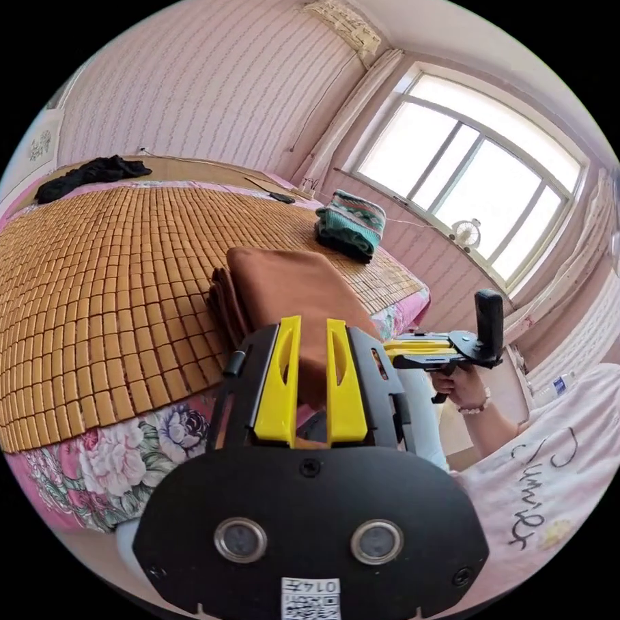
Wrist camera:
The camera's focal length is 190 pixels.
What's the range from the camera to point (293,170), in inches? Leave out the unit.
93.8
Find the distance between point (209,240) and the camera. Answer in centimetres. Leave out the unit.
55.7
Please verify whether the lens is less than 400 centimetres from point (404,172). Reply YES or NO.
YES
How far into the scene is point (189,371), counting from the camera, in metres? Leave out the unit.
0.263
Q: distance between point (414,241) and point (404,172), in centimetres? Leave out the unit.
95.8
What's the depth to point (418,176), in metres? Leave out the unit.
1.782
